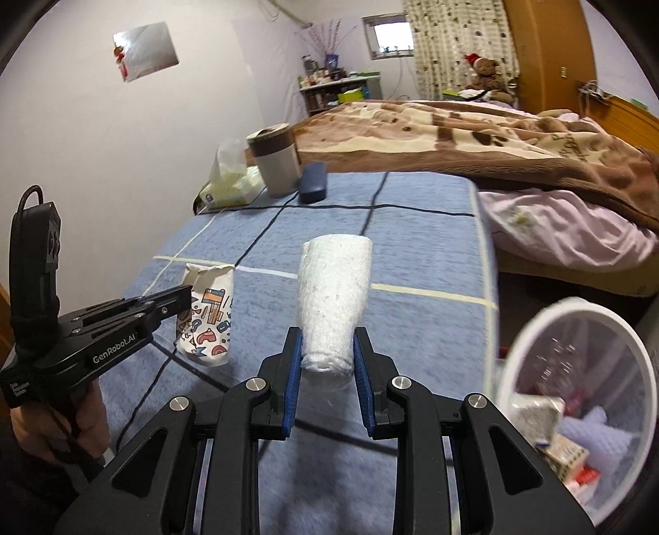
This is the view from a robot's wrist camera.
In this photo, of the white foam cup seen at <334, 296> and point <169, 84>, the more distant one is point <169, 84>.
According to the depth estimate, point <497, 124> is 79.4 cm from the camera.
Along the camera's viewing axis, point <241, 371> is 22.8 cm out.
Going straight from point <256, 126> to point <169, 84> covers 84.5 cm.
